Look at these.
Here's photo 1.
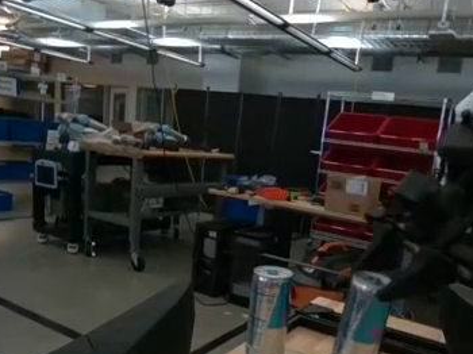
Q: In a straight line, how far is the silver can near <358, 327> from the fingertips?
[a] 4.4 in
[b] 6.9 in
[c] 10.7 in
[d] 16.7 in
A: d
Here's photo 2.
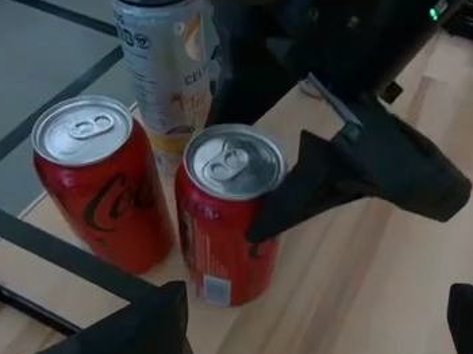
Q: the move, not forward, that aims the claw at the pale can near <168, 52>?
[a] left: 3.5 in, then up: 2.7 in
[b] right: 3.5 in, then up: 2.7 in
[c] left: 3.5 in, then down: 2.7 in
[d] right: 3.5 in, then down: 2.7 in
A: a
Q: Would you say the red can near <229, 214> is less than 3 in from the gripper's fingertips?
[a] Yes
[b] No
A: b
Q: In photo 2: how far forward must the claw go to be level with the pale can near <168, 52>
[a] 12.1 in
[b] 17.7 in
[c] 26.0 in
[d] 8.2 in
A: d
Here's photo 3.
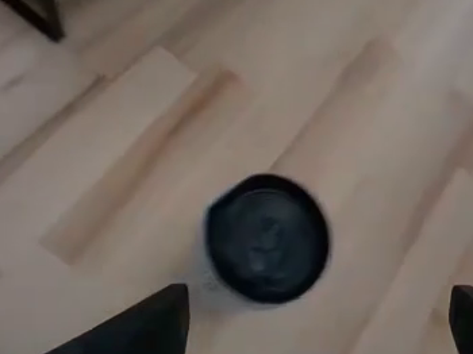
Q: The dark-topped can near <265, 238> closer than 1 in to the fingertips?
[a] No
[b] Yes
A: a
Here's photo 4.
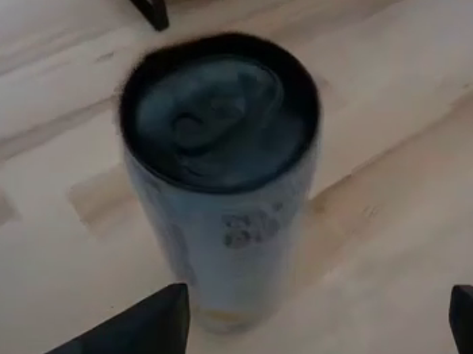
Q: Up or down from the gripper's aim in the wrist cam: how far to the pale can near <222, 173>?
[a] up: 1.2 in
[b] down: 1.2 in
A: a
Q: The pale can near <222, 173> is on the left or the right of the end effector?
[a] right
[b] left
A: b
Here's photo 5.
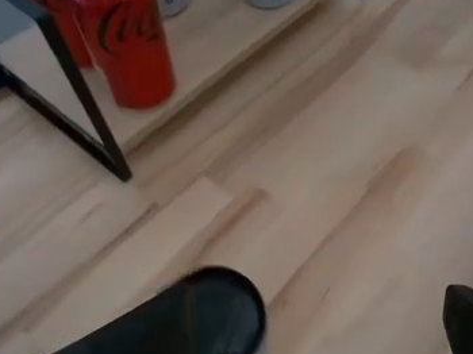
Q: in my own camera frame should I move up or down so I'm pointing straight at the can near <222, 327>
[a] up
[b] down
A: b
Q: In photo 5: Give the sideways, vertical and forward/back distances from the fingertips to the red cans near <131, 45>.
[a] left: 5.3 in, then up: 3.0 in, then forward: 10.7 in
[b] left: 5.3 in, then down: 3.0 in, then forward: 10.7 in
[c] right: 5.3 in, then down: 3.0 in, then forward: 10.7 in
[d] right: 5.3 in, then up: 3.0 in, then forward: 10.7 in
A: a
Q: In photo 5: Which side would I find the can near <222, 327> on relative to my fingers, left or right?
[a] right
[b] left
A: b
